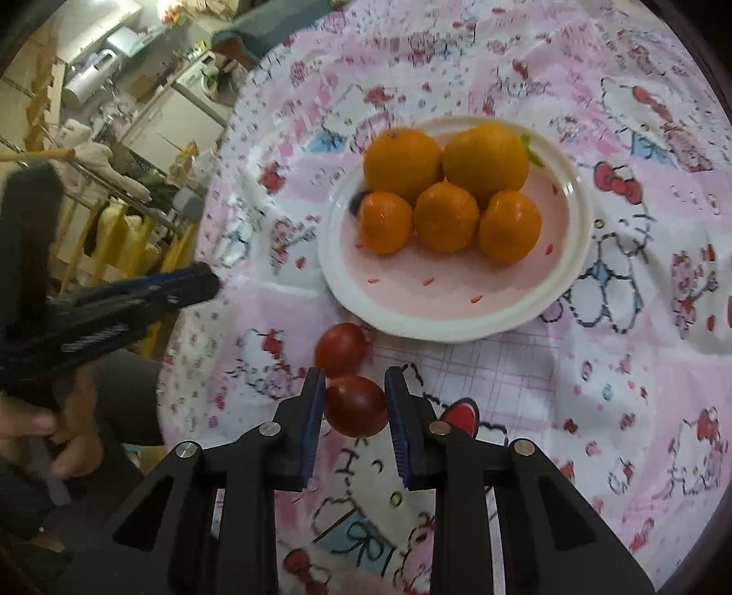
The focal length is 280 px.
Between the spot at (230, 347) and the spot at (360, 535), the object deeper in the scene is the spot at (230, 347).
The direct distance between the spot at (250, 138) and the spot at (347, 351) works out to 0.390 m.
For the spot at (370, 310) versus the spot at (250, 138), closer to the camera is the spot at (370, 310).
The camera sees the spot at (426, 536) at a depth of 0.114 m.
The distance between the lens and the spot at (457, 376) is 0.148 m.
Seen from the camera, the spot at (347, 351) lies at a depth of 0.172 m.
